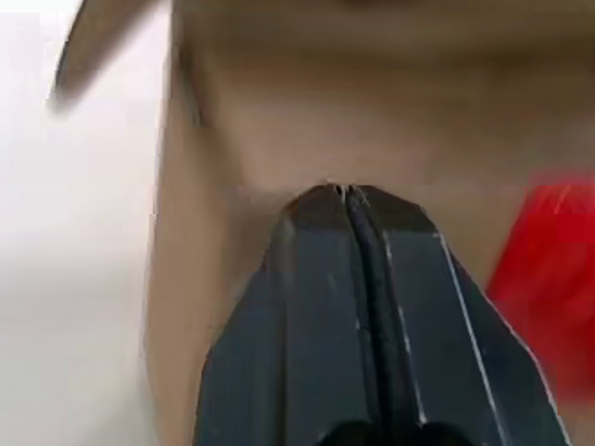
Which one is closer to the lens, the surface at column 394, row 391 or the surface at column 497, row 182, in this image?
the surface at column 394, row 391
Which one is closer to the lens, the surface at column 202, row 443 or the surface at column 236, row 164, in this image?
the surface at column 202, row 443
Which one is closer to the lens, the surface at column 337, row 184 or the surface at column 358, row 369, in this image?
the surface at column 358, row 369
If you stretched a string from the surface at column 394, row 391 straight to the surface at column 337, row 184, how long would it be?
4.4 centimeters
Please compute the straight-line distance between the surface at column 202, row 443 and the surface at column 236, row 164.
5.5 centimeters
